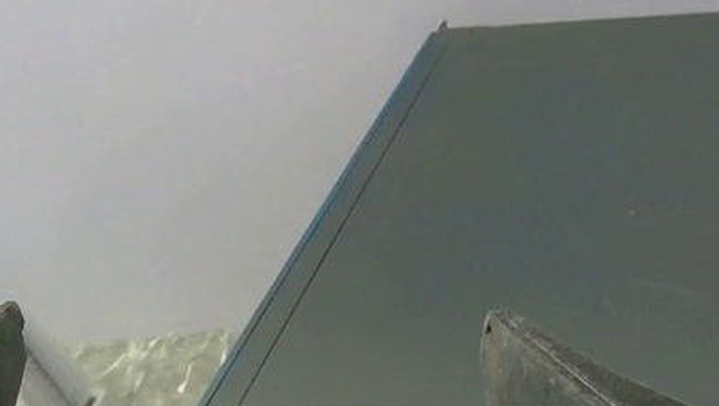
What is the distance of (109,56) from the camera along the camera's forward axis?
737 mm

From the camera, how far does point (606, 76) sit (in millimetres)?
528

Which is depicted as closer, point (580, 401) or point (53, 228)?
point (580, 401)

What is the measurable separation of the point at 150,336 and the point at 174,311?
5.0cm

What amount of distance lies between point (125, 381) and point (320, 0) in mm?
475

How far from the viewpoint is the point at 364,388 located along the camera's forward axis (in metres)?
0.346

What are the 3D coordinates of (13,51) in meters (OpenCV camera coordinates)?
(-0.341, -0.149, 0.743)

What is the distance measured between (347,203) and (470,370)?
6.10 inches

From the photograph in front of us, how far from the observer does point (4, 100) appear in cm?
77.2

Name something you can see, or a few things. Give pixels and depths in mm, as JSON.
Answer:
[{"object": "big dark box", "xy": [618, 269], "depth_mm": 377}]

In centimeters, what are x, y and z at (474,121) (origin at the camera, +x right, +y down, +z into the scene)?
(7.2, -5.2, 51.7)

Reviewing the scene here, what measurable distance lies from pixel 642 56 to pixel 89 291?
2.136 ft

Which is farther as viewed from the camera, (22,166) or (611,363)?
(22,166)

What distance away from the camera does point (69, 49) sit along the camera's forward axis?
73.6 centimetres

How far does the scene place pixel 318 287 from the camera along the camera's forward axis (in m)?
0.409

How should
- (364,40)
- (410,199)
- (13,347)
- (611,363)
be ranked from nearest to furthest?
(13,347) → (611,363) → (410,199) → (364,40)

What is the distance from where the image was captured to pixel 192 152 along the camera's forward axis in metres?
0.786

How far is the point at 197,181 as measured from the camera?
2.638 ft
